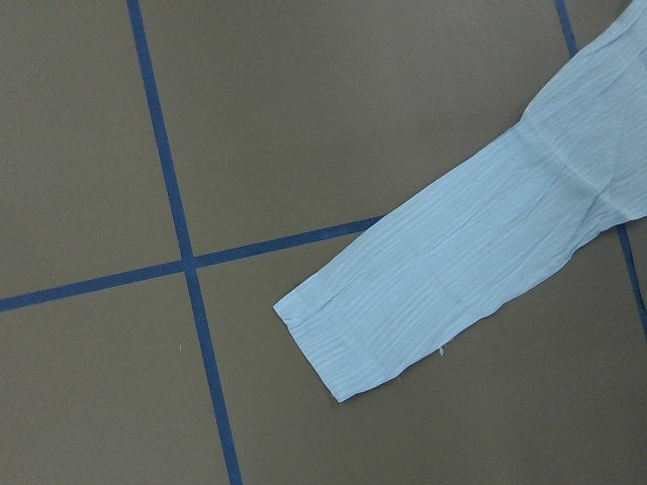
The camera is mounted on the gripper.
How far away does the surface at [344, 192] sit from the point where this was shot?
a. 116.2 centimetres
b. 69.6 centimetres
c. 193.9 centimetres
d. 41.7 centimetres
d

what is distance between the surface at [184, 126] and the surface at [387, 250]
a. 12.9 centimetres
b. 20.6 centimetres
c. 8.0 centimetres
b

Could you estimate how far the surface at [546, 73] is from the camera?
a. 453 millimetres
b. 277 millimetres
a

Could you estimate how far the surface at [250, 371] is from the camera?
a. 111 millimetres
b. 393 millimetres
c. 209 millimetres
b

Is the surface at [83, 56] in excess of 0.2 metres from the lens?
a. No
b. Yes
b

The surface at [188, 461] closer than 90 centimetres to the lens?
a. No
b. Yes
b

